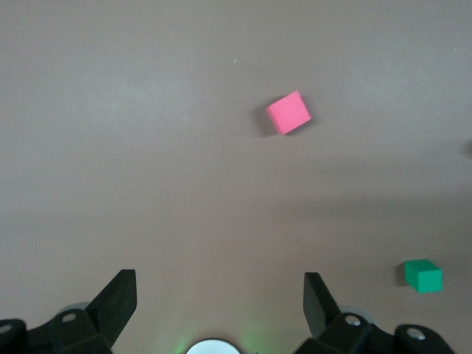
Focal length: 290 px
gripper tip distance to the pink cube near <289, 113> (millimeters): 429
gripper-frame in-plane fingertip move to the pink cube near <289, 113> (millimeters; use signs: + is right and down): [105, -153]
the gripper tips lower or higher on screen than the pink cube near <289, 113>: lower
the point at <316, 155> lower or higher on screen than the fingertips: higher
